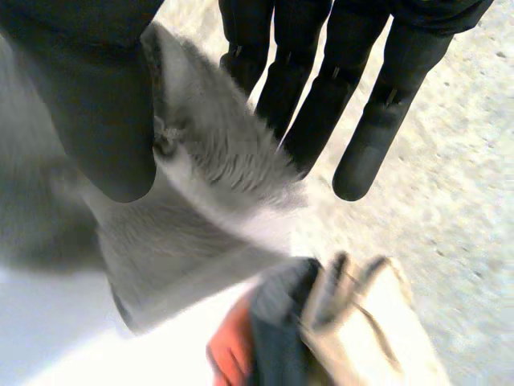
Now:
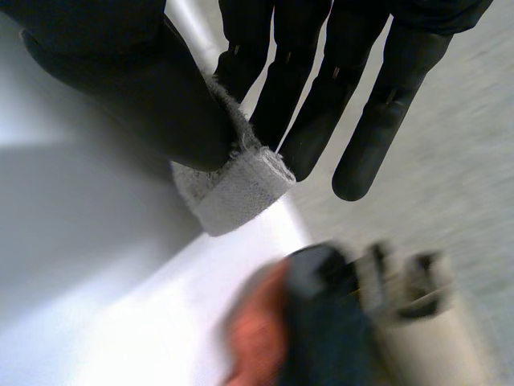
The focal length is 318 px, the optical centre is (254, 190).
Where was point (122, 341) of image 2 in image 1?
[120, 368]
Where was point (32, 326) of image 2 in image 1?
[51, 367]
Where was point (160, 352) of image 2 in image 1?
[152, 372]
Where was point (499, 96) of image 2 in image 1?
[459, 90]
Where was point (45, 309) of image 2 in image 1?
[59, 354]
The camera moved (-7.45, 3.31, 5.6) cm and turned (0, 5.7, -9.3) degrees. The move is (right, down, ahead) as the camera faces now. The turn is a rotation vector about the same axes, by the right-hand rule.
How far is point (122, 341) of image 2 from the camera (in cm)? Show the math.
Same point in image 1: (120, 368)
Lens distortion: small
Without the rotation = (120, 368) rotated by (0, -5.7, 9.3) degrees = (52, 350)
Shift in x = 52 − 122 = -70 px
Pixels from centre = 52 − 254 = -202 px
Depth = (focal length × move right − pixels from centre × move ahead) ÷ shift = (318 × (-7.45) − (-202) × 5.6) ÷ (-70) = (-2369.1 − (-1131.2)) ÷ (-70) = -1237.9 ÷ (-70) = 17.7 cm
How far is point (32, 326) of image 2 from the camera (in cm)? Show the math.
Same point in image 1: (51, 367)
Lens distortion: small
Without the rotation = (51, 367) rotated by (0, -5.7, 9.3) degrees = (-26, 340)
Shift in x = -26 − 32 = -58 px
Pixels from centre = -26 − 254 = -280 px
Depth = (focal length × move right − pixels from centre × move ahead) ÷ shift = (318 × (-7.45) − (-280) × 5.6) ÷ (-58) = (-2369.1 − (-1568)) ÷ (-58) = -801.1 ÷ (-58) = 13.8 cm
